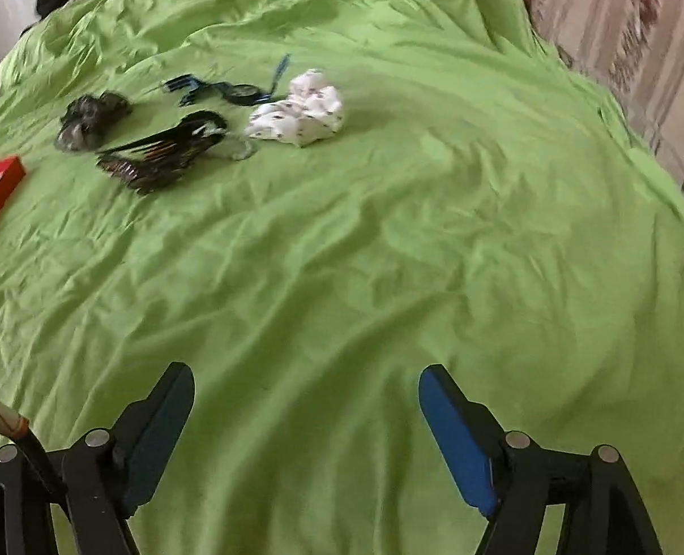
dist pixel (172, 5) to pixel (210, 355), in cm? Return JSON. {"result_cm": 60.1}
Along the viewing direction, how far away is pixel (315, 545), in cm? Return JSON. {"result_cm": 11.3}
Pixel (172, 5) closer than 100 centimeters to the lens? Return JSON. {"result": true}
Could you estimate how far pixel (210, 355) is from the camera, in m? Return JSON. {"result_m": 0.165}
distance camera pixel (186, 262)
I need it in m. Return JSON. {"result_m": 0.205}
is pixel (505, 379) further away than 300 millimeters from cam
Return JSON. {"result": false}
